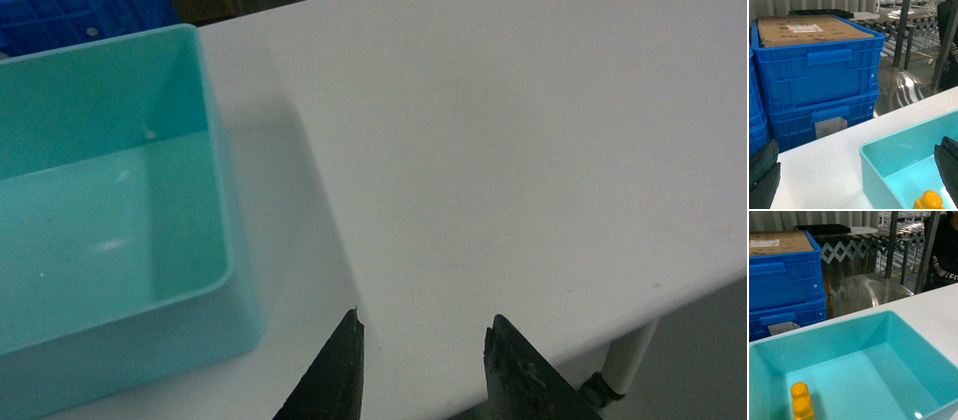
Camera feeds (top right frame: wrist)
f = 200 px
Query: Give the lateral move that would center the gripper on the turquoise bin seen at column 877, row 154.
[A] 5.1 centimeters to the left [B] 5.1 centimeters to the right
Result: [B] 5.1 centimeters to the right
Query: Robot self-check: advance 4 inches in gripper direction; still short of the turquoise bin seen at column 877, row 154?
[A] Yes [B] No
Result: [A] Yes
